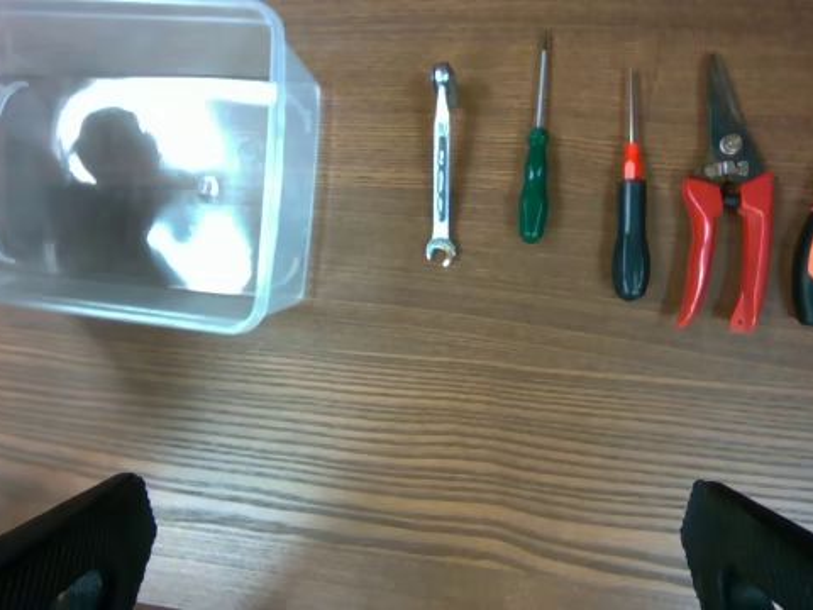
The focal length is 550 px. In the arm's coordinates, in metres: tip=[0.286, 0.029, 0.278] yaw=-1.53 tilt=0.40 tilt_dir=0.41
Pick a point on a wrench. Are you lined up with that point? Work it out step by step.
Wrench: at (442, 244)
Spot straight below the gripper: (480, 330)
Gap right in the picture ≈ -0.027 m
Gap up in the picture ≈ 0.058 m
Picture right, in the arm's axes = (cos(yaw), sin(yaw)) = (cos(-1.53), sin(-1.53)) = (0.041, -0.999)
Picture up, in the arm's axes = (-sin(yaw), cos(yaw)) = (0.999, 0.041)
Move = gap right × picture right + gap up × picture up = -0.027 × (0.041, -0.999) + 0.058 × (0.999, 0.041) = (0.057, 0.029) m
Goal = tip + move = (0.286, 0.029) + (0.057, 0.029) = (0.343, 0.058) m
Length of the move = √(0.057² + 0.029²) = 0.064 m
Lined up (within 0.02 m)? 0.064 ≥ 0.02, so no
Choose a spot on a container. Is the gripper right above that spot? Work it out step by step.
Container: at (100, 151)
Spot straight below the gripper: (480, 330)
Gap right in the picture ≈ -0.300 m
Gap up in the picture ≈ 0.131 m
Picture right, in the arm's axes = (cos(yaw), sin(yaw)) = (cos(-1.53), sin(-1.53)) = (0.041, -0.999)
Picture up, in the arm's axes = (-sin(yaw), cos(yaw)) = (0.999, 0.041)
Move = gap right × picture right + gap up × picture up = -0.300 × (0.041, -0.999) + 0.131 × (0.999, 0.041) = (0.119, 0.305) m
Goal = tip + move = (0.286, 0.029) + (0.119, 0.305) = (0.405, 0.334) m
Length of the move = √(0.119² + 0.305²) = 0.327 m
Lined up (within 0.02 m)? 0.327 ≥ 0.02, so no
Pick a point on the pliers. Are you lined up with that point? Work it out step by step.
Pliers: at (732, 185)
Spot straight below the gripper: (480, 330)
Gap right in the picture ≈ 0.155 m
Gap up in the picture ≈ 0.096 m
Picture right, in the arm's axes = (cos(yaw), sin(yaw)) = (cos(-1.53), sin(-1.53)) = (0.041, -0.999)
Picture up, in the arm's axes = (-sin(yaw), cos(yaw)) = (0.999, 0.041)
Move = gap right × picture right + gap up × picture up = 0.155 × (0.041, -0.999) + 0.096 × (0.999, 0.041) = (0.102, -0.151) m
Goal = tip + move = (0.286, 0.029) + (0.102, -0.151) = (0.388, -0.122) m
Length of the move = √(0.102² + (-0.151)²) = 0.182 m
Lined up (within 0.02 m)? 0.182 ≥ 0.02, so no
